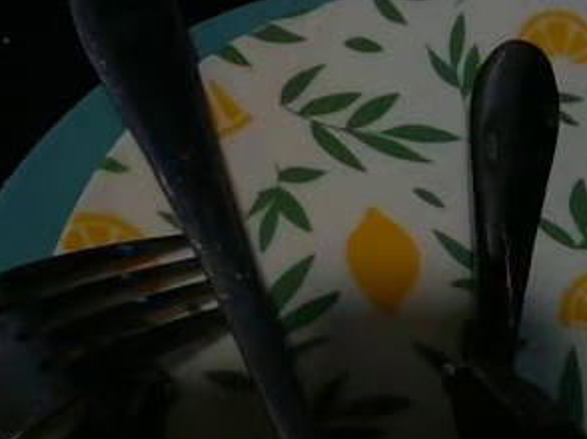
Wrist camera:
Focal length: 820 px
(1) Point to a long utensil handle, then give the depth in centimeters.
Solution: (212, 250), 12 cm
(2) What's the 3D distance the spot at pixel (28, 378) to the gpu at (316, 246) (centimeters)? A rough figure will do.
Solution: I don't see any gpu in this image.
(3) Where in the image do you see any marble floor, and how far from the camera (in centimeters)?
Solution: I can't spot any marble floor.
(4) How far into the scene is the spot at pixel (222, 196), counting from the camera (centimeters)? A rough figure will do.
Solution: Estimated at 13 cm.
